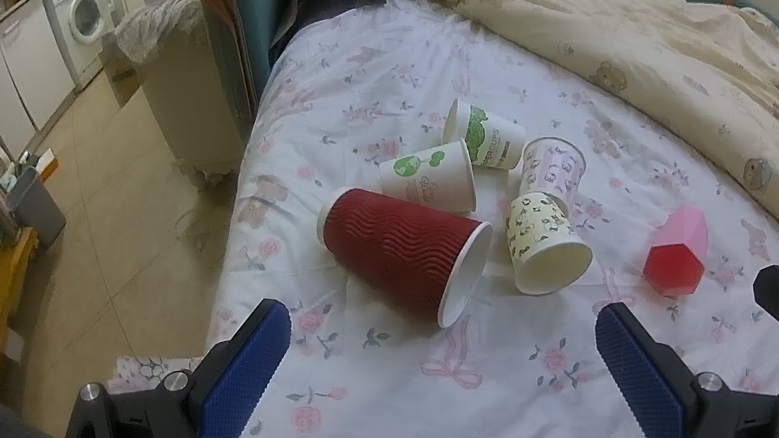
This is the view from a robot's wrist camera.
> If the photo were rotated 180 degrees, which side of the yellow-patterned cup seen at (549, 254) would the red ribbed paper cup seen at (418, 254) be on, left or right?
right
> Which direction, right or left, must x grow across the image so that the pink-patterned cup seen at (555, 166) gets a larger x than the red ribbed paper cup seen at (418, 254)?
right
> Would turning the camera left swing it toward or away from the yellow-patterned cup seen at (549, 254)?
away from
